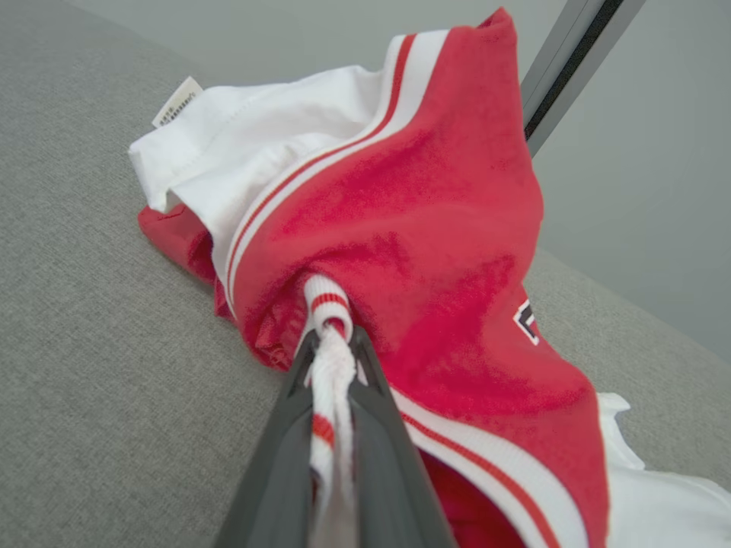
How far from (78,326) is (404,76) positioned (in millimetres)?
154

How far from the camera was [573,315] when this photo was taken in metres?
0.231

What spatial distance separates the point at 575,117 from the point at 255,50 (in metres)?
0.477

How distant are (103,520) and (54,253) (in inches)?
4.64

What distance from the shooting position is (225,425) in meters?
0.132

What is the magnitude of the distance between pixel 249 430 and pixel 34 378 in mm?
82

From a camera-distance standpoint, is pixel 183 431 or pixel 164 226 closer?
pixel 183 431

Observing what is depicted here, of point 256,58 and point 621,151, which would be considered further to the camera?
point 256,58

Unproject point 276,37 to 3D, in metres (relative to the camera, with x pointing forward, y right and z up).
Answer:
(0.592, -0.138, 0.365)

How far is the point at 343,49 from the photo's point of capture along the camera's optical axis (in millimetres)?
576

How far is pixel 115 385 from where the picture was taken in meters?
0.130

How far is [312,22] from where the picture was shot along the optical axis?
559 mm

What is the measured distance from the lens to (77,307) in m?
0.143

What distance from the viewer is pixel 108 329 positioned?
0.464ft

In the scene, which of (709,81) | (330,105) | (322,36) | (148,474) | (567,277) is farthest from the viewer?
(322,36)

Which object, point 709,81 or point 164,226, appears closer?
point 164,226

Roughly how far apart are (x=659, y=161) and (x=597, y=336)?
1.297 ft

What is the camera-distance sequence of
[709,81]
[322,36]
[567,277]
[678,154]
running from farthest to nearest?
[322,36] → [678,154] → [709,81] → [567,277]

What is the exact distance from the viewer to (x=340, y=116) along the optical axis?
0.140 meters

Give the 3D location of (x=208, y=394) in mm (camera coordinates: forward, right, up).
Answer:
(137, -61, -47)

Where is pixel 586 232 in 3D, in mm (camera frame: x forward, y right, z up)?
(597, 328, 60)

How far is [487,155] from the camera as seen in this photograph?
0.131 meters

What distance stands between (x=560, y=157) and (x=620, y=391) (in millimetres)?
427
